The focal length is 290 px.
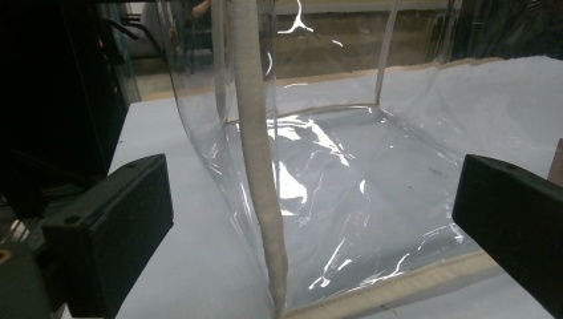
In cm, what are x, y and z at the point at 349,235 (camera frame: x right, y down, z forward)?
(4.6, 5.1, 19.3)

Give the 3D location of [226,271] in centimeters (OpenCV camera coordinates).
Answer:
(-3.3, 6.7, 17.2)

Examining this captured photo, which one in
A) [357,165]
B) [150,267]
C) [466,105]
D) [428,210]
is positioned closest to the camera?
[150,267]

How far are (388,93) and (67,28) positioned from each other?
116.1cm

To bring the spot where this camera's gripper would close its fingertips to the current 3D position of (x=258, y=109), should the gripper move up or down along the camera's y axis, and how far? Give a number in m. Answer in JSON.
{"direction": "up", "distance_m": 0.021}

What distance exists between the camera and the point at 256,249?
0.18 metres

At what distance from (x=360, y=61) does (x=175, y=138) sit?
31.3cm

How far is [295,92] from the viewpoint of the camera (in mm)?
440

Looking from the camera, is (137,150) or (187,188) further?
(137,150)

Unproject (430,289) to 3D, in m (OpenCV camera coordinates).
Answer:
(0.083, 0.072, 0.159)

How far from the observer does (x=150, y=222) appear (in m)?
0.08

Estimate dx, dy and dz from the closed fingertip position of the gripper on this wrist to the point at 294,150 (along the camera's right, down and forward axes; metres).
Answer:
(0.003, -0.011, 0.176)

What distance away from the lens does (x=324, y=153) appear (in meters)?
0.28

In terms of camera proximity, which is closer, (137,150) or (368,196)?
(368,196)

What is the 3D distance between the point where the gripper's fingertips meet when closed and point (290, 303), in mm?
87

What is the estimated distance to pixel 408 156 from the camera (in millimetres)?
279

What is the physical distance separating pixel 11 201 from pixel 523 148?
156.8cm

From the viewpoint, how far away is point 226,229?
7.92 inches

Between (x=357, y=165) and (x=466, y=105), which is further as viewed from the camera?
(x=466, y=105)

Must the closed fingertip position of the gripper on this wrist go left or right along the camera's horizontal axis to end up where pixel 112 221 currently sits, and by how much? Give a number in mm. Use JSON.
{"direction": "left", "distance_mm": 46}

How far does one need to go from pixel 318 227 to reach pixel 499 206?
0.14 metres

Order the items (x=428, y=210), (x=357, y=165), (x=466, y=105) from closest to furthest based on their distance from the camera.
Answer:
(x=428, y=210)
(x=357, y=165)
(x=466, y=105)

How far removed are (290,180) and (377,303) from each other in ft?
0.39

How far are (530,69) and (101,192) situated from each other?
1.648 feet

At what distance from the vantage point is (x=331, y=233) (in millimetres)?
195

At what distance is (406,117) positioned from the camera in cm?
36.0

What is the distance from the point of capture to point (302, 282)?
16.5 cm
